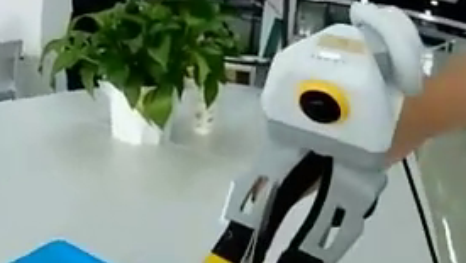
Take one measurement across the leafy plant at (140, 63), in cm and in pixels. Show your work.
Real size ≈ 30.9 cm
Endpoints: (85, 86), (227, 27)
Apparent size = √((227 - 85)² + (86 - 27)²) = 154 px
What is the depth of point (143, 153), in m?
0.709
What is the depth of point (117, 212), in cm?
47.1
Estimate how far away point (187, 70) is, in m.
0.673
